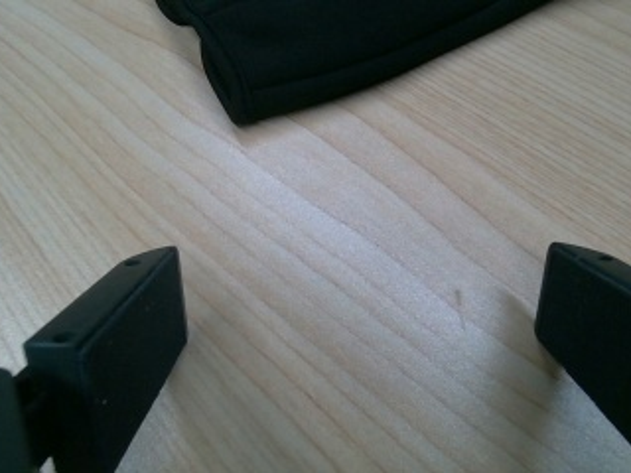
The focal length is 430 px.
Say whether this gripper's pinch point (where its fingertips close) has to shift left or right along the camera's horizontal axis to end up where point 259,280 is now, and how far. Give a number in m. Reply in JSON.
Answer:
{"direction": "left", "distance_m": 0.025}

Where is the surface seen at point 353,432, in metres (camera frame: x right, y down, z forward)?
(0.008, 0.042, 0.091)

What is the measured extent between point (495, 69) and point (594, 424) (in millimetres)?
110

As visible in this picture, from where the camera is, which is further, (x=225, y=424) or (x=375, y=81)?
(x=375, y=81)

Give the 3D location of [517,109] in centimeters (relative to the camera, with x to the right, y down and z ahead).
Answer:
(6.4, -4.0, 13.4)

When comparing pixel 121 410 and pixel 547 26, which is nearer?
pixel 121 410

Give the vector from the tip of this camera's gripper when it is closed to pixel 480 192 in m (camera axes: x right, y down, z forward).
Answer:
(0.035, -0.019, 0.007)

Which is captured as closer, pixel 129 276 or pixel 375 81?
pixel 129 276

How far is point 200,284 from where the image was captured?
0.107 m

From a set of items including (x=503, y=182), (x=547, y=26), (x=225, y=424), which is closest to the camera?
(x=225, y=424)

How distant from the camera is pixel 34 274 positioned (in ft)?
0.357

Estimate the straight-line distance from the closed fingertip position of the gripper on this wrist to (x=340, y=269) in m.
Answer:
0.006

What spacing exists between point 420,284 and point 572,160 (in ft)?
0.207

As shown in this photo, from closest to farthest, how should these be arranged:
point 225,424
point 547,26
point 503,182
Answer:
point 225,424
point 503,182
point 547,26

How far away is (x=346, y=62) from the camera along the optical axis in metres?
0.131

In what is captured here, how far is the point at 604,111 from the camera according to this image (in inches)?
5.25

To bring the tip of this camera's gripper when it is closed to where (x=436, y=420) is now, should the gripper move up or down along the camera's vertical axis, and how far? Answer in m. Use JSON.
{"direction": "down", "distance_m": 0.033}

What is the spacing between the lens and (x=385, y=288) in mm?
106

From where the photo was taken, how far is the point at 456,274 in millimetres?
108

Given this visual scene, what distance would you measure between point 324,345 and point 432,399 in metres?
0.027

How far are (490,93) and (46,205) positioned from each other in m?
0.137

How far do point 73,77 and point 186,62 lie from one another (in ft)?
0.121

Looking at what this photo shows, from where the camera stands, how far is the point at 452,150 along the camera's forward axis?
0.126 meters

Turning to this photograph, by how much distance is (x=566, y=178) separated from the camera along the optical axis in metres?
0.121

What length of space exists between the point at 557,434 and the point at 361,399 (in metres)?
0.042

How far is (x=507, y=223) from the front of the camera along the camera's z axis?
11.5 centimetres

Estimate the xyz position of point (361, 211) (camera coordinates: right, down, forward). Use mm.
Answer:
(13, -7, 117)
